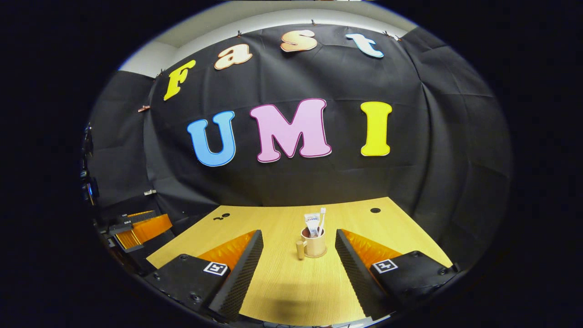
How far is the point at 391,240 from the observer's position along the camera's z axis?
378mm

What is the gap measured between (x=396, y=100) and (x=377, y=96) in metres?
0.12

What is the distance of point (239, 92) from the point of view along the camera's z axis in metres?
0.59

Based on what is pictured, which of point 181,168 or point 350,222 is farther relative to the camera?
point 181,168

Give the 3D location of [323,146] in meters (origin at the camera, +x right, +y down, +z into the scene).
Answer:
(0.142, -0.119, 0.663)

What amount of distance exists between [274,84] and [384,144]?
0.63 m

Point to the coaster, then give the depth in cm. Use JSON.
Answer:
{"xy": [314, 255], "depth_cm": 40.6}

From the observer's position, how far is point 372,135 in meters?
0.62

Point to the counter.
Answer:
(291, 282)

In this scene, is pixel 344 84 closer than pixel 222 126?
Yes

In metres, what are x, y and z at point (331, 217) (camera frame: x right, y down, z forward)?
(0.182, 0.261, 0.645)

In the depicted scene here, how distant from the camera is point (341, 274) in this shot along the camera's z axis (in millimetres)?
297

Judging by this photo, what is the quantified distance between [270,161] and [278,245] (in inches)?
17.02

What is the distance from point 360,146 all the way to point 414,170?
1.290ft

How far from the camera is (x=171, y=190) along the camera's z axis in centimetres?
71.2

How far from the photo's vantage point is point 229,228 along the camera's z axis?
0.61 m

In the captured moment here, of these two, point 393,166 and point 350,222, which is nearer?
point 350,222

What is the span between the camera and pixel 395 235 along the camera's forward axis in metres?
0.40

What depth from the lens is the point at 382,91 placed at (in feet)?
1.75

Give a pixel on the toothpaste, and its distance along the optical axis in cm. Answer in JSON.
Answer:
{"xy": [312, 223], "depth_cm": 41.8}
